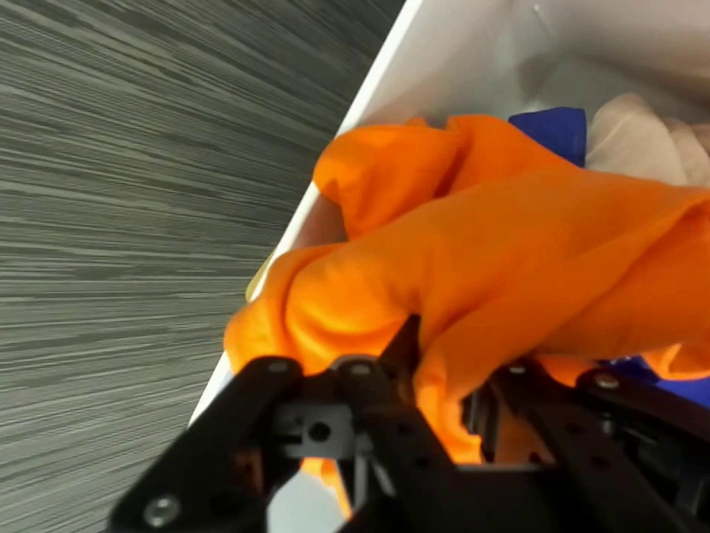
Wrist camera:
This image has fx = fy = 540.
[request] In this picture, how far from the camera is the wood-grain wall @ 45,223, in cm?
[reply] I'd say 38.0 cm.
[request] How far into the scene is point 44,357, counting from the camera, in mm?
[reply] Roughly 447 mm.
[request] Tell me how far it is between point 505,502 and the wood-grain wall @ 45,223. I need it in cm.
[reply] Looks like 38.8 cm.
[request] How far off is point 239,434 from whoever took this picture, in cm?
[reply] Approximately 10.0 cm.
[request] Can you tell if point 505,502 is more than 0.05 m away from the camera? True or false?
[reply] true
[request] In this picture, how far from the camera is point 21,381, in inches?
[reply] 17.4 in or so.
